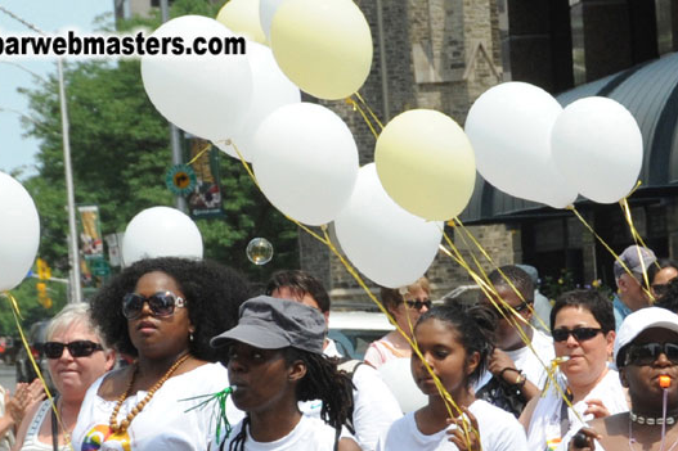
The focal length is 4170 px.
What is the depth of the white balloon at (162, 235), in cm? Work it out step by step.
Edges: (121, 238), (202, 238)
Actual span ≈ 32.4 cm
Span in the image = 202 − 121 = 81 px
Depth = focal length × actual span / span in the image = 4170 × 32.4 / 81 = 1668.0 cm
